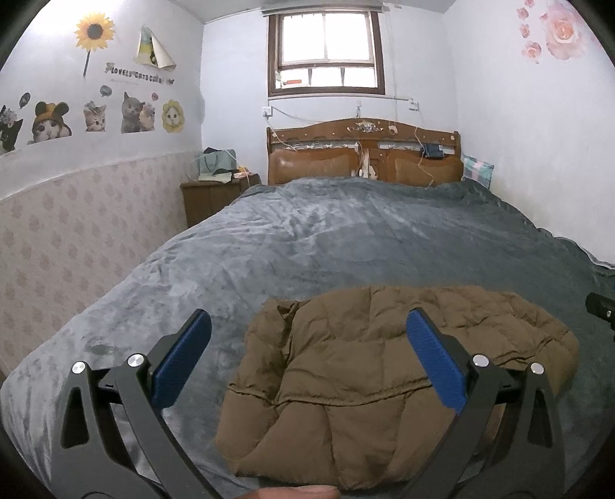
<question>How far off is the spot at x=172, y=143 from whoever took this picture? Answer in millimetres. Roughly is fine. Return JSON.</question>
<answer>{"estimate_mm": 1655}</answer>
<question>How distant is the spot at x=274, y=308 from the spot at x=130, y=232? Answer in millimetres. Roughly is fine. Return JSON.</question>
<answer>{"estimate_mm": 1539}</answer>
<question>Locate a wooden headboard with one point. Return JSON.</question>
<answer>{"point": [363, 154]}</answer>
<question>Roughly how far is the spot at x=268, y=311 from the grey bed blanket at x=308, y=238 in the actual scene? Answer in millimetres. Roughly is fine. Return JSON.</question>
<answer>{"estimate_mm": 519}</answer>
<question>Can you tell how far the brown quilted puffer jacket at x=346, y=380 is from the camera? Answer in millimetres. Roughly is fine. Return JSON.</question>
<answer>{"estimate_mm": 224}</answer>
